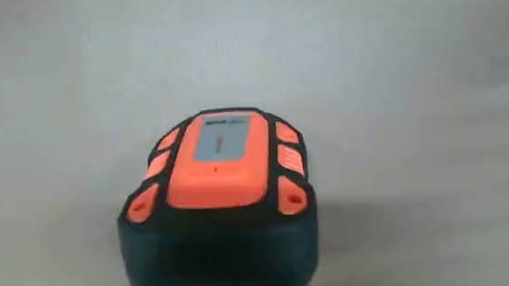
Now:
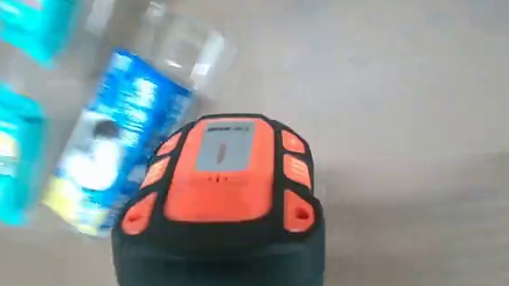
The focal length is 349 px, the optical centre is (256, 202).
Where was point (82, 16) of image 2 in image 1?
out of view
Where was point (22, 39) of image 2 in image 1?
out of view
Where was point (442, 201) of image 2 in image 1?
[438, 86]
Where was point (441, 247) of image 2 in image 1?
[429, 180]
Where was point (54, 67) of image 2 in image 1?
out of view
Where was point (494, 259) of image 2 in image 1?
out of view
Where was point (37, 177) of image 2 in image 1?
out of view
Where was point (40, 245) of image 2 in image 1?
out of view
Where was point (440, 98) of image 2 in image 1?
out of view
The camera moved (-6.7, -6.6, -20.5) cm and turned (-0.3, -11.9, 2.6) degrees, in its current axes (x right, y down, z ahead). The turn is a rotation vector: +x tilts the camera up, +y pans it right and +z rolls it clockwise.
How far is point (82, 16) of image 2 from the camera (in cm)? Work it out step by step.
Match in image 1: out of view, so can't triangulate
Depth by eye: about 35.0 cm
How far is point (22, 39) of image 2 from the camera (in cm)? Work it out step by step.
Match in image 1: out of view, so can't triangulate
Depth by eye: about 29.4 cm
